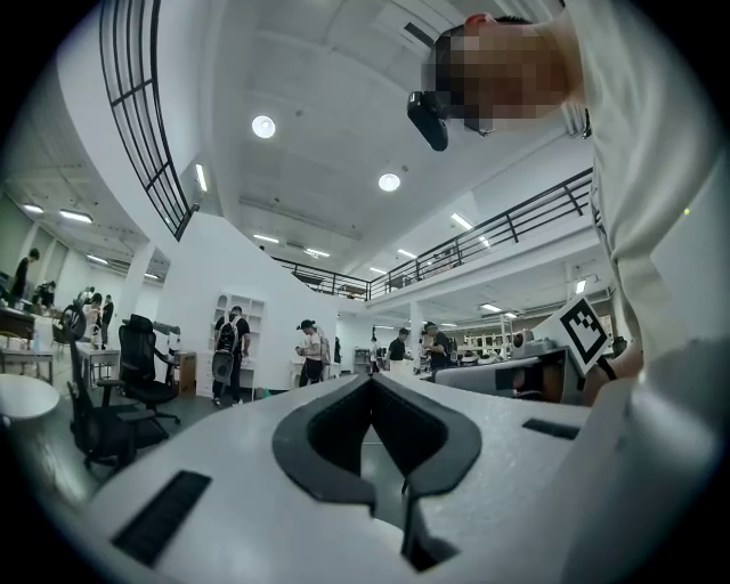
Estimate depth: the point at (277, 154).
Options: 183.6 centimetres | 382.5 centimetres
382.5 centimetres
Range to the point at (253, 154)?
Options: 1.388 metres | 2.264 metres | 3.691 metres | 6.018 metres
3.691 metres
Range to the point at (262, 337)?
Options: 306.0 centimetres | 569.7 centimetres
306.0 centimetres
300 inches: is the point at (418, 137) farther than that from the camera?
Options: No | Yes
No
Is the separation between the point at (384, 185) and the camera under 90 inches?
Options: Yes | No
No
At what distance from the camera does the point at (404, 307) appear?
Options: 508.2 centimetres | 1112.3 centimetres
508.2 centimetres
